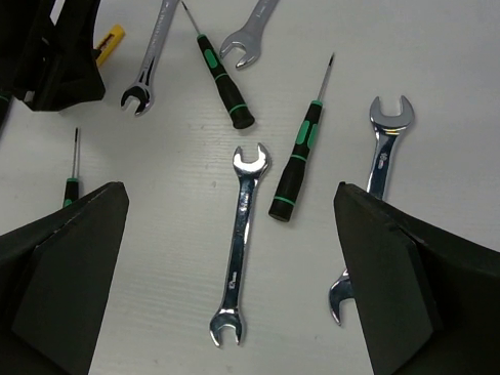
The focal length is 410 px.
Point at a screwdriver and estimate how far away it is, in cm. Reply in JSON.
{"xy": [298, 158], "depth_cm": 30.1}
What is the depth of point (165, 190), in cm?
32.6
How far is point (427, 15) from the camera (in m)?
0.328
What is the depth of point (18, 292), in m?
0.076
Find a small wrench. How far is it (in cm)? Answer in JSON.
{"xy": [241, 241], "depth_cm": 29.8}
